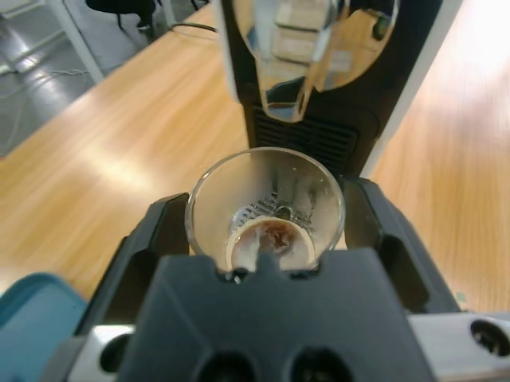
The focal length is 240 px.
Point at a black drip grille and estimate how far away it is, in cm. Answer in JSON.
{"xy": [328, 142], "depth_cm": 14.9}
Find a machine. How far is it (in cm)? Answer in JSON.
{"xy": [327, 76], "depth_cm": 10.6}
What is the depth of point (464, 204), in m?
0.234
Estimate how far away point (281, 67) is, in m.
0.093
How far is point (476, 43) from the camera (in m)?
0.397
